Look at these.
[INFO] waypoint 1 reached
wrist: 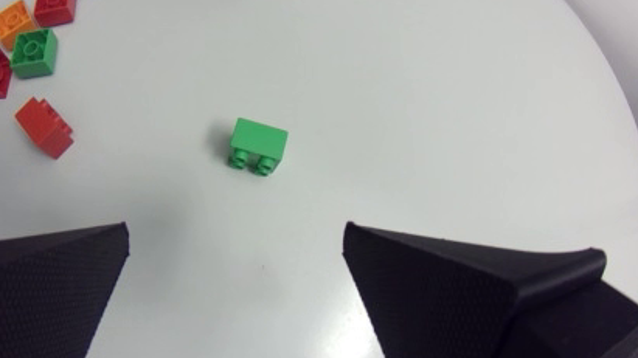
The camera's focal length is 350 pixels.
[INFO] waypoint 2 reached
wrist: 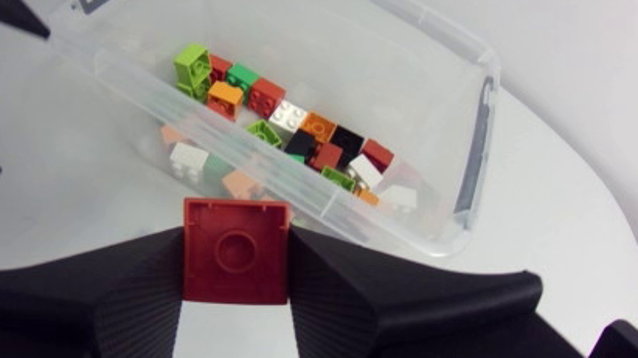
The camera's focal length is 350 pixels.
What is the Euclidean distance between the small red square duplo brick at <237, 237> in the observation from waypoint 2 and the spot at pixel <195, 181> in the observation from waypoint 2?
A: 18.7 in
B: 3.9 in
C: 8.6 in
C: 8.6 in
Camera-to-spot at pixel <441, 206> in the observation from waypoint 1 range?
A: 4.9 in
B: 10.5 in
B: 10.5 in
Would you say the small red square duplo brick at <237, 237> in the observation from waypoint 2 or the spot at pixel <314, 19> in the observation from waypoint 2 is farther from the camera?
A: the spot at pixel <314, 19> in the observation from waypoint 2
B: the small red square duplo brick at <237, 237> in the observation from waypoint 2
A: the spot at pixel <314, 19> in the observation from waypoint 2
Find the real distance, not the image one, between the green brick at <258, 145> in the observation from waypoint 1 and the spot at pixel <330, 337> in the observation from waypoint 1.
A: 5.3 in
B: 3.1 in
A: 5.3 in
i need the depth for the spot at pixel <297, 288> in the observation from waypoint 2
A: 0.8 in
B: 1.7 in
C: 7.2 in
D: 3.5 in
D: 3.5 in
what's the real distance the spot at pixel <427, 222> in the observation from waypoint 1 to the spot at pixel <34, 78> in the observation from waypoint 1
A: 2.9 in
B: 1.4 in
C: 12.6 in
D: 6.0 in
C: 12.6 in
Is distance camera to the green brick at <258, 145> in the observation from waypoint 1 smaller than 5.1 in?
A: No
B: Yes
A: No
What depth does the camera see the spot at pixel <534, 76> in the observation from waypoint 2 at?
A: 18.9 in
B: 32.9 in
A: 18.9 in
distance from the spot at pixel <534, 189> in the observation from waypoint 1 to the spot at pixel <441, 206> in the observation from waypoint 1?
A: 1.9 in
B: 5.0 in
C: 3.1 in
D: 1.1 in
B: 5.0 in
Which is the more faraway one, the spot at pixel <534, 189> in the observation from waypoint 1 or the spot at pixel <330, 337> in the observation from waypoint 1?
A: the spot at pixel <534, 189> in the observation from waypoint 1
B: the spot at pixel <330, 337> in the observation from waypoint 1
A: the spot at pixel <534, 189> in the observation from waypoint 1
